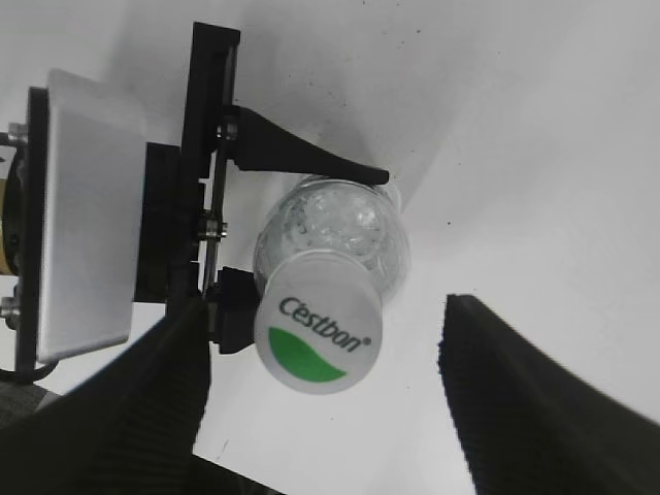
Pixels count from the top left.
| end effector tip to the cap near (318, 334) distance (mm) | 3 |
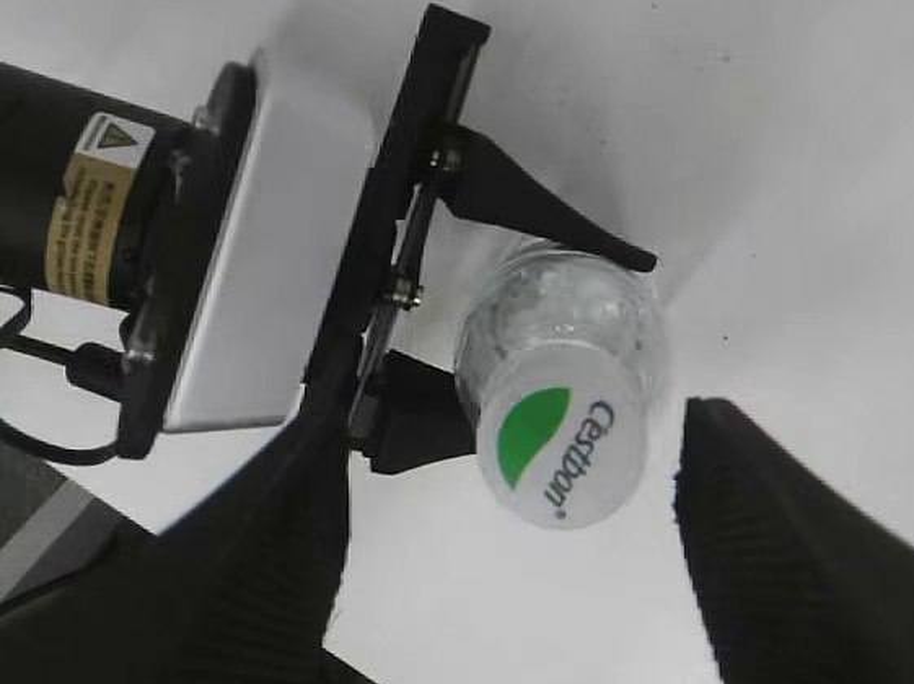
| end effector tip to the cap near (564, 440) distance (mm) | 19 |
